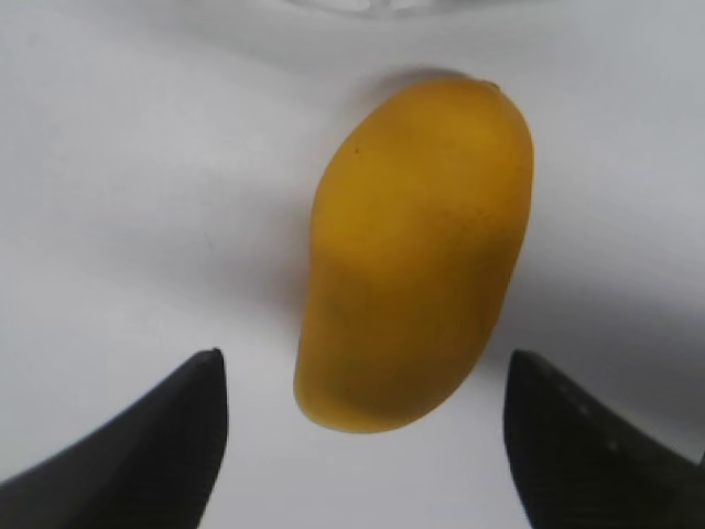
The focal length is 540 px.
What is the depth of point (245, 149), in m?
0.186
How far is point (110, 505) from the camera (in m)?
0.069
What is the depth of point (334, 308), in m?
0.160
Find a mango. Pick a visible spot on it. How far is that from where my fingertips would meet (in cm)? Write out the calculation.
Where the fingertips would meet: at (365, 405), depth ≈ 12.0 cm
Mango: at (422, 204), depth ≈ 14.4 cm
Ahead = object depth − fingertip depth = 14.4 − 12.0 = 2.4 cm
Right of the fingertips ≈ 1.6 cm
Down from the fingertips ≈ -4.6 cm
Straight-line distance = √(ahead² + right² + down²) = √(2.4² + 1.6² + (-4.6)²) = 5.4 cm
